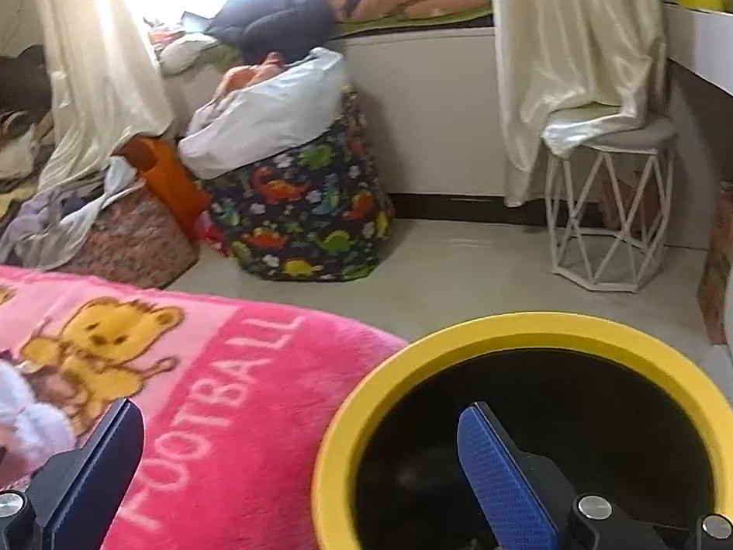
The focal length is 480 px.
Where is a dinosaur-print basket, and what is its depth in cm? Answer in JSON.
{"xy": [310, 211], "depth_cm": 124.1}
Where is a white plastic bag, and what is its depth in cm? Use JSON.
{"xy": [263, 120], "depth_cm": 112.2}
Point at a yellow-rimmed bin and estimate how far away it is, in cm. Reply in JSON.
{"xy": [629, 418], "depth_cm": 28.3}
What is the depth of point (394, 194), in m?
1.59
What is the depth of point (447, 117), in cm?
134.6
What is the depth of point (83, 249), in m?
1.34
